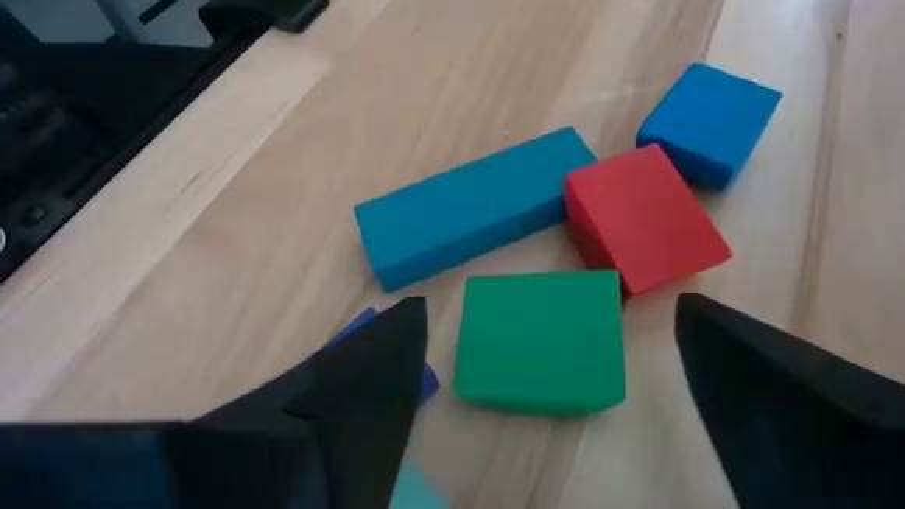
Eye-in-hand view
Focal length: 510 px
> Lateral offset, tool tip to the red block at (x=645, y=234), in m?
right by 0.027 m
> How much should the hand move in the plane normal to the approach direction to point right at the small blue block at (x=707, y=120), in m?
right by 0.050 m, then up by 0.034 m
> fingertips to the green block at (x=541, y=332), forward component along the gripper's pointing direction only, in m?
0.005 m
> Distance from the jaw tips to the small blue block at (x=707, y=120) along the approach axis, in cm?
5.4 cm
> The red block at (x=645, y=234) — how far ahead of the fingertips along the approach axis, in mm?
25 mm
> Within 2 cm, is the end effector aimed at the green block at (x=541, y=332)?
yes
